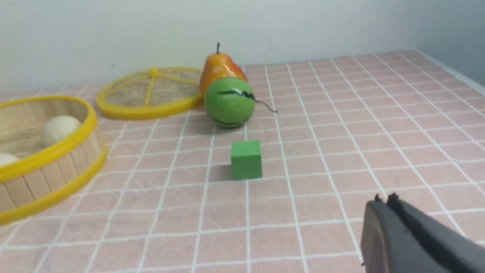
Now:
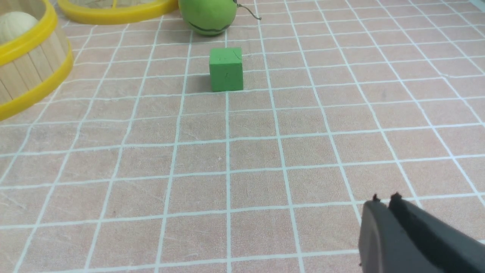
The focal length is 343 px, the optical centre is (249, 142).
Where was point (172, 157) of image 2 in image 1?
[195, 246]
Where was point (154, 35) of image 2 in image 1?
[181, 128]
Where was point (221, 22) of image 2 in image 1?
[241, 117]
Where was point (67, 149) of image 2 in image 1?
[98, 240]
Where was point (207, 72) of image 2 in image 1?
[229, 162]
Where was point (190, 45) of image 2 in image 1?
[213, 137]
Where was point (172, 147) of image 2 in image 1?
[195, 236]
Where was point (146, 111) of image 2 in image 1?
[172, 200]
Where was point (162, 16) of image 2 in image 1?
[188, 111]
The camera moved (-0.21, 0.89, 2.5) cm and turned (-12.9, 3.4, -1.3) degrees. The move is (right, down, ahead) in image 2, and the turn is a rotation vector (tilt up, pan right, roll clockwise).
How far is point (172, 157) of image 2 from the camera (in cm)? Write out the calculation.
Same point in image 1: (195, 246)
Lens distortion: small
Without the rotation = (195, 246) rotated by (12.9, -3.4, 1.3) degrees = (175, 165)
Shift in y = 165 − 157 = 8 px, too small to triangulate
Depth ≈ 31.3 cm
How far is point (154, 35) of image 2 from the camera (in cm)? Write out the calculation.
Same point in image 1: (181, 128)
Lens distortion: small
Without the rotation = (181, 128) rotated by (12.9, -3.4, 1.3) degrees = (158, 46)
Shift in y = 46 − 35 = 11 px
Pixels from centre = 46 − 142 = -96 px
Depth = (focal length × move down − pixels from centre × move ahead) / shift = (343 × 0.89 − (-96) × 2.5) / 11 = (305.27 − (-240)) / 11 = 545.27 / 11 = 49.6 cm
